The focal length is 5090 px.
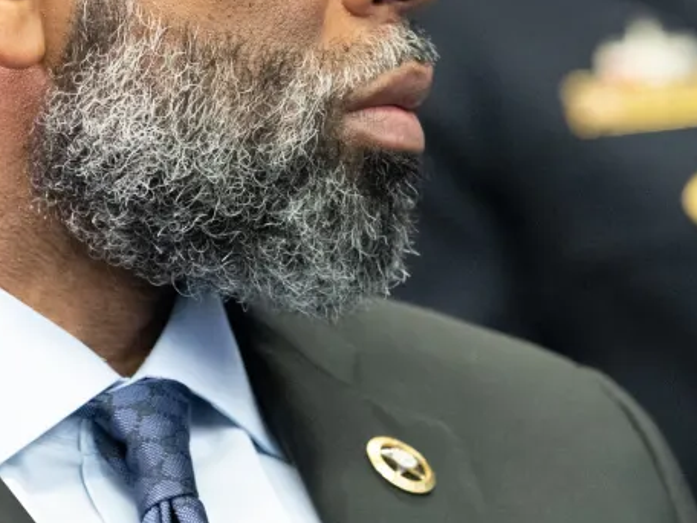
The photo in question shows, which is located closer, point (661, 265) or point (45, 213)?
point (45, 213)

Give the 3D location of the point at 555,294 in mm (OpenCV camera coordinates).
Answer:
(225, 36, 5521)

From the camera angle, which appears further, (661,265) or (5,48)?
(661,265)

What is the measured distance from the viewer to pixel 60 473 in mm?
3452

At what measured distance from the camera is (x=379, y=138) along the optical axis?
3676 millimetres

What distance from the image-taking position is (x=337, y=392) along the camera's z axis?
12.6ft

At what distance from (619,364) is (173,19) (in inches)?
81.9

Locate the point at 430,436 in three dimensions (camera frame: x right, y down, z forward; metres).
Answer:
(0.06, 0.13, 3.86)

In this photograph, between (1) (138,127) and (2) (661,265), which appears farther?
(2) (661,265)

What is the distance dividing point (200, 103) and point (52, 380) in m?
0.25

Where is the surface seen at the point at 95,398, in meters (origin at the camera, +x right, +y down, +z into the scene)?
(-0.17, 0.09, 3.49)

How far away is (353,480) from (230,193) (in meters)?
0.24

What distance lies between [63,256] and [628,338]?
1.99m

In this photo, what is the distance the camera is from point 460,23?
18.6ft

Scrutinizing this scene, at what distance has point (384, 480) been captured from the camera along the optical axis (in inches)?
146

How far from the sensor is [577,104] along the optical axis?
5625 millimetres

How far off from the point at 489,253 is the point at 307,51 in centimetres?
185

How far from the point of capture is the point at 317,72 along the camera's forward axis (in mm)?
3639

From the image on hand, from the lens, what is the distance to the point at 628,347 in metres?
5.57

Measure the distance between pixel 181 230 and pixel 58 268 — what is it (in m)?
0.10

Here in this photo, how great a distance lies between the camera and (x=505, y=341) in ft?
13.7
